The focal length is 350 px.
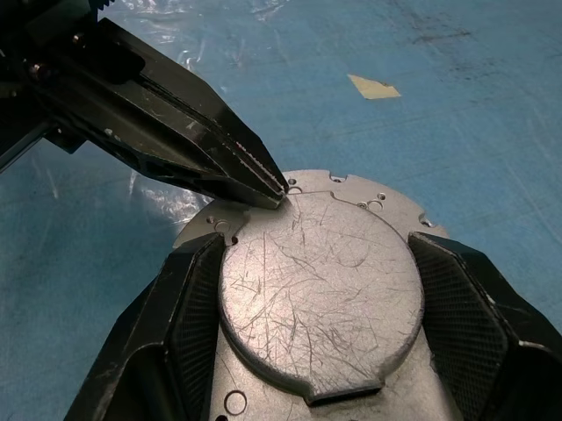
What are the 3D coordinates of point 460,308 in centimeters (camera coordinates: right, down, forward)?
(4.0, 2.1, 7.4)

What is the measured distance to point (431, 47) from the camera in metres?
0.261

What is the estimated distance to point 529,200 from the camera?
17.5cm

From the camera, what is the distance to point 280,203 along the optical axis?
0.350ft

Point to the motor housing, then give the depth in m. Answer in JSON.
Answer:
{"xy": [369, 189], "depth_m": 0.118}

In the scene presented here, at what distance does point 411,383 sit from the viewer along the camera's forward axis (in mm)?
79

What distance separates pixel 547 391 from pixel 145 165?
100mm

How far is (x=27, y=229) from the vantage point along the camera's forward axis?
0.496 feet

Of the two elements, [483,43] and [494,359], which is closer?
[494,359]

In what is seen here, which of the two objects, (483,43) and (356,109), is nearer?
(356,109)

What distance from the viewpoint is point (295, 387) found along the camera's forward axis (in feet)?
0.244

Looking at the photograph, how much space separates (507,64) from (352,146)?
0.161m

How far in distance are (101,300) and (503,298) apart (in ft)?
0.436

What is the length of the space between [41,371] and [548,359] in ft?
0.475

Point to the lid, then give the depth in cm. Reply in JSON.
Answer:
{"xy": [320, 289], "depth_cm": 8.8}

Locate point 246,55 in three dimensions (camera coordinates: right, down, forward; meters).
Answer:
(-0.021, -0.108, 0.239)

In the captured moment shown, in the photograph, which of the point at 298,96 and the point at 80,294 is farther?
the point at 298,96

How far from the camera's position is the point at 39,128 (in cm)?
9.9

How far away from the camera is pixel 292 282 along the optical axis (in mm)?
89
